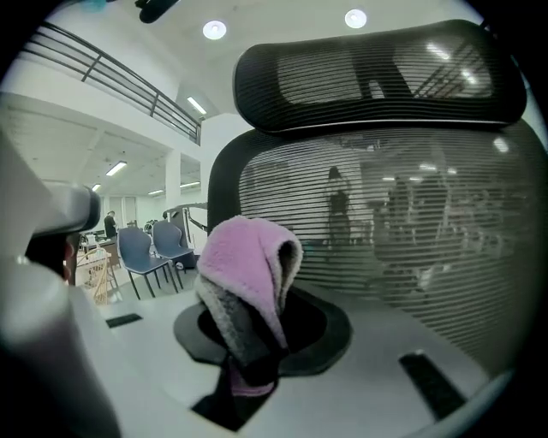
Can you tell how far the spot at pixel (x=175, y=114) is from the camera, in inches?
87.9 in
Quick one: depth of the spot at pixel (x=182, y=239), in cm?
181.8 cm
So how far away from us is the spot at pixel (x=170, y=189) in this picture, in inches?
91.4 in
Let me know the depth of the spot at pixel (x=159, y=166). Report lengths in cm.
306.5 cm
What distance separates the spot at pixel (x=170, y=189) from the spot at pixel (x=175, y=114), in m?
1.960 m
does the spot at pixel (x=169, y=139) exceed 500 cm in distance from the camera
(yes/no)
no
